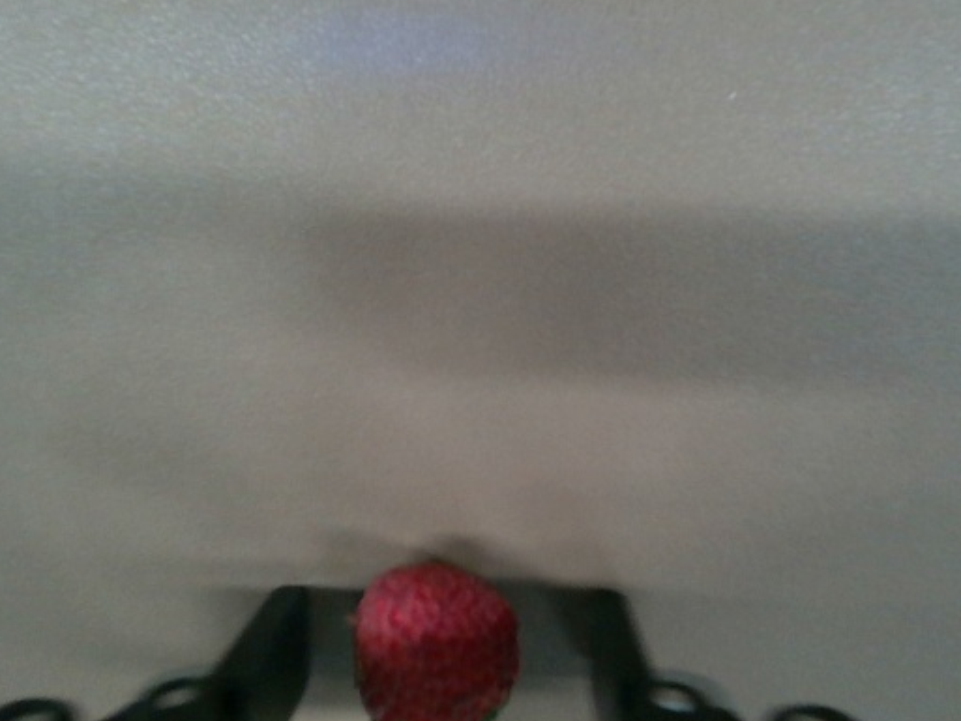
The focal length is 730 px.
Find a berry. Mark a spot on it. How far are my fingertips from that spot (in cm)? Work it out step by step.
Where the fingertips would meet: pixel (453, 626), depth ≈ 16.4 cm
Berry: pixel (435, 630), depth ≈ 12.9 cm
Forward = object depth - fingertip depth = 12.9 - 16.4 = -3.5 cm
Right of the fingertips ≈ -0.1 cm
Down from the fingertips ≈ -1.2 cm
Total distance = √(forward² + right² + down²) = √((-3.5)² + (-0.1)² + (-1.2)²) = 3.7 cm
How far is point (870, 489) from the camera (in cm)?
13.8
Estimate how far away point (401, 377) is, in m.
0.132
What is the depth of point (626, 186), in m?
0.122
